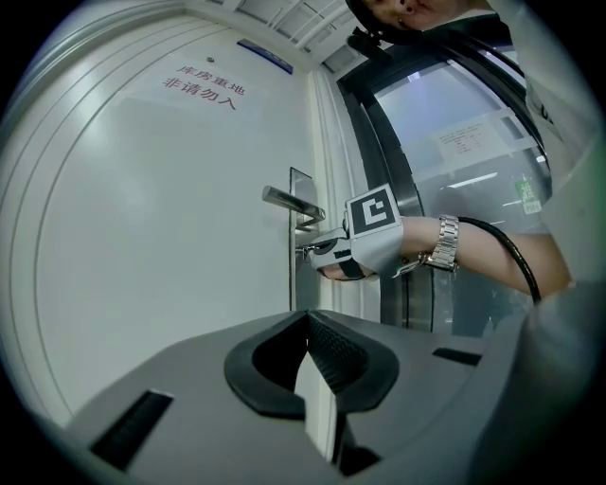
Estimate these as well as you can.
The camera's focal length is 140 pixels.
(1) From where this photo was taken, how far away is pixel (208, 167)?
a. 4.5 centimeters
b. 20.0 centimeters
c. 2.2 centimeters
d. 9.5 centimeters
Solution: b. 20.0 centimeters
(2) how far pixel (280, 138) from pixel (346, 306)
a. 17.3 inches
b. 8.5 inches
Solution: a. 17.3 inches
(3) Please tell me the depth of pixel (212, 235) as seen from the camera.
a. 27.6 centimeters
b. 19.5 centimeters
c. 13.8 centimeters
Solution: b. 19.5 centimeters
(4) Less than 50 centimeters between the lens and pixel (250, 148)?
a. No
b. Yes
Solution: b. Yes
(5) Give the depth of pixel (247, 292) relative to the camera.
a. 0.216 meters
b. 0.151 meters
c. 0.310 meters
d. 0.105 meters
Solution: a. 0.216 meters
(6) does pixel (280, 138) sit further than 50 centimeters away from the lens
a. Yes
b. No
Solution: b. No
